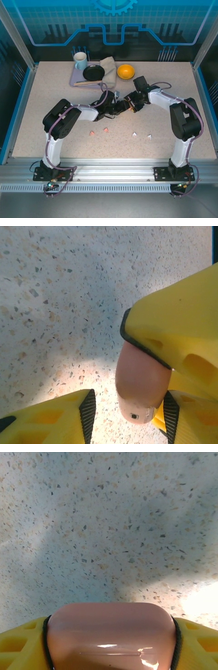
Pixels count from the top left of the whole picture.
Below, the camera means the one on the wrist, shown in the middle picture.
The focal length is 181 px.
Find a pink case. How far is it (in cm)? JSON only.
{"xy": [140, 379], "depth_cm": 6.5}
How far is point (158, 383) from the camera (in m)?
0.07
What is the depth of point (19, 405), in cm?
8.8
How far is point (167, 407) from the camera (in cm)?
8.3
